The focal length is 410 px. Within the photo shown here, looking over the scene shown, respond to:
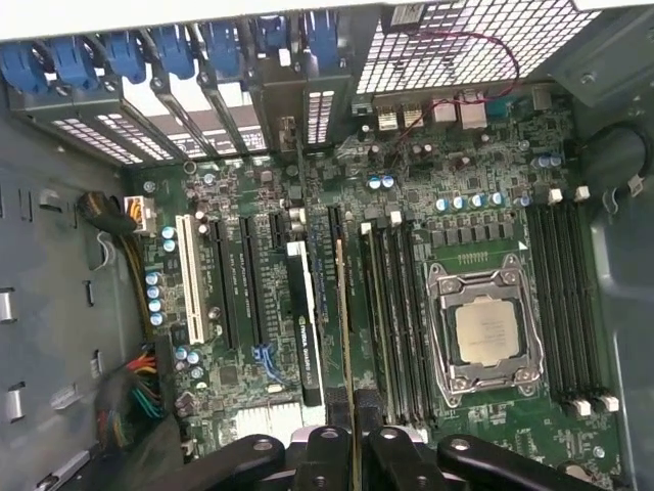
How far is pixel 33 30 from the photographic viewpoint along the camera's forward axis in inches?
5.18

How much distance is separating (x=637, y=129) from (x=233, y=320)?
284 mm

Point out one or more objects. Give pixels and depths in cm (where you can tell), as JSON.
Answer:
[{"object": "CPU socket", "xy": [485, 333], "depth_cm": 28.4}, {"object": "ram", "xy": [342, 338]}]

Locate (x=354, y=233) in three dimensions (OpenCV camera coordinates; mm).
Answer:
(20, -13, 288)

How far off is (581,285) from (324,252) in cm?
18.9

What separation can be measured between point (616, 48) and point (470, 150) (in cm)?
10.4

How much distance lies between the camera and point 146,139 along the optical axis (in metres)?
0.23

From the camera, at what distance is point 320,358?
217mm

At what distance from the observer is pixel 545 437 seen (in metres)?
0.29

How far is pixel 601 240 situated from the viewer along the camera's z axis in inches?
11.57

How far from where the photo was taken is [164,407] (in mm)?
253

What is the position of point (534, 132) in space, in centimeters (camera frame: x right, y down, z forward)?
(15.6, -8.8, 29.8)

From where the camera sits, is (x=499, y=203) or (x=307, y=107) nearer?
(x=307, y=107)

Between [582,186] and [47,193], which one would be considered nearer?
[47,193]

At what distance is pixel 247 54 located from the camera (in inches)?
6.80

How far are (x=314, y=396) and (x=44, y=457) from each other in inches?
4.82

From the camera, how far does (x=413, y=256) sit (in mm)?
286

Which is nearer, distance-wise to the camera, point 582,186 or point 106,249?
point 106,249
